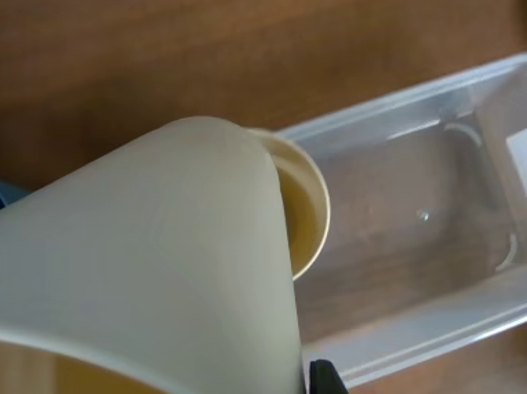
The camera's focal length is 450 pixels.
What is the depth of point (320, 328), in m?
0.41
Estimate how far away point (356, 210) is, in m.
0.42
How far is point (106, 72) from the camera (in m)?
0.42
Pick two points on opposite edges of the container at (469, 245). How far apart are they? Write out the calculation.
True size ≈ 18.7 cm
Opposite edges: (390, 94), (473, 341)
Size in pixels = sqrt((473 - 390)^2 + (341 - 94)^2) = 261 px
